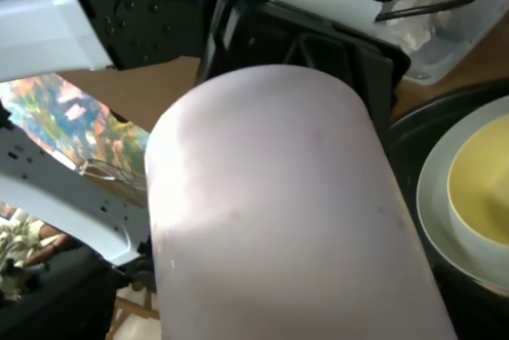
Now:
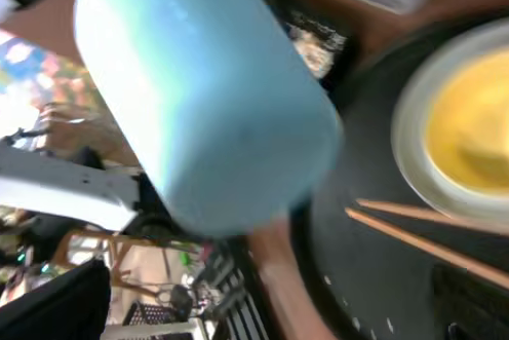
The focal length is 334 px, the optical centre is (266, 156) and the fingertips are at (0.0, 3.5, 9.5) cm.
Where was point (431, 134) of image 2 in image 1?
[453, 187]
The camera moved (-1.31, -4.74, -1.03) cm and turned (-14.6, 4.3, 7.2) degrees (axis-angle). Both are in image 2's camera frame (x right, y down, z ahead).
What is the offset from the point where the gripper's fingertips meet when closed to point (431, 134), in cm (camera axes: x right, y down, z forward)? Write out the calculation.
In image 1: (453, 187)
Lens distortion: small
With the camera's turn undone = (453, 187) rotated by (14.6, -4.3, -7.2) degrees = (421, 80)
Parallax in y = 80 - 134 = -54 px
Pixels from centre = 80 - 156 = -76 px
Depth = (focal length * move down - pixels from centre * move ahead) / parallax = (334 * (-4.74) - (-76) * (-1.03)) / (-54) = (-1583.16 - 78.28) / (-54) = -1661.44 / (-54) = 30.8 cm
Right of the camera = (x - centre x) * depth / focal length = (431 - 266) * 30.8 / 334 = 15.2 cm
Down from the camera = (y - centre y) * depth / focal length = (134 - 156) * 30.8 / 334 = -2.0 cm
Offset = (right, down, depth) - fingertips = (15.2, -2.0, 30.8) - (0.0, 3.5, 9.5) = (15.2, -5.5, 21.3) cm
Between the fingers? no
